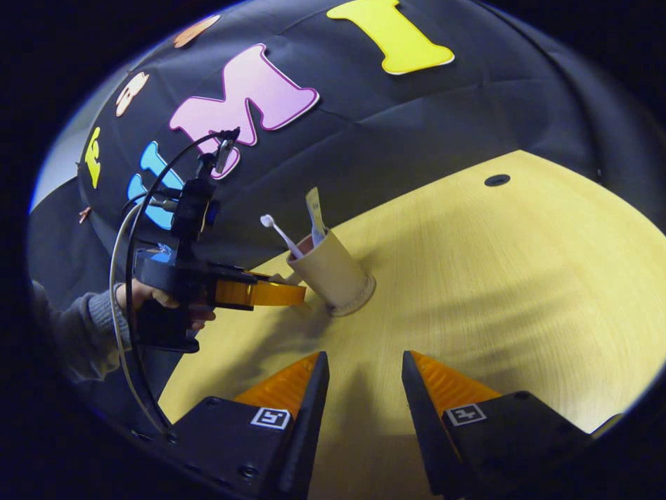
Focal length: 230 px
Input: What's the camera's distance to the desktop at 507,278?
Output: 17.9 cm.
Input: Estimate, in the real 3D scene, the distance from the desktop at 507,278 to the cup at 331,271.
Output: 21.5 cm.
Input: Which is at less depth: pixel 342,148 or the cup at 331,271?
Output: The cup at 331,271.
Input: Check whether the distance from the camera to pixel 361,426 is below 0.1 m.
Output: No.
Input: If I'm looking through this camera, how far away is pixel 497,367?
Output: 11.9 cm.
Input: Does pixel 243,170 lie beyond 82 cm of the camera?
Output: No.
